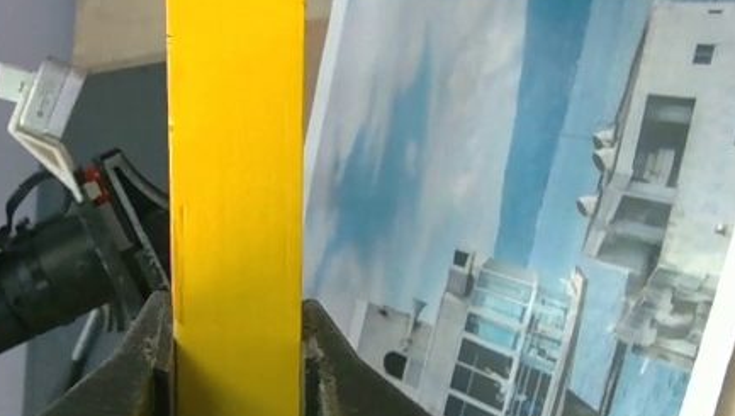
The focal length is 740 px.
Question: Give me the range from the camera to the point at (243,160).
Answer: ~0.103 m

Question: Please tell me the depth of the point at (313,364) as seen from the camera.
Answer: ~0.106 m

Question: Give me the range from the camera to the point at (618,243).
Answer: ~0.402 m

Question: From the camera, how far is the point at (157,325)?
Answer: ~0.118 m

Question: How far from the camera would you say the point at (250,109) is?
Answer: ~0.103 m

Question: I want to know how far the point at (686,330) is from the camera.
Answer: ~0.379 m

